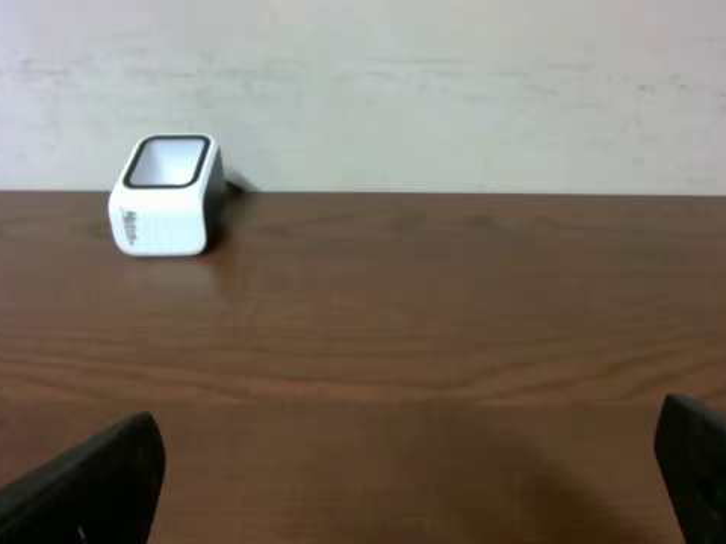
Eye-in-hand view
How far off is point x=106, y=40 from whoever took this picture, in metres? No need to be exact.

0.54 m.

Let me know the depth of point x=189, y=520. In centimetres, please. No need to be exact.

26 cm.

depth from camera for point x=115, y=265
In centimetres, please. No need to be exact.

48 cm.

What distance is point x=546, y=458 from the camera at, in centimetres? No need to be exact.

27 cm.

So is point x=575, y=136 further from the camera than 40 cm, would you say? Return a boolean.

True

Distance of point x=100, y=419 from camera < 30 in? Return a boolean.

True

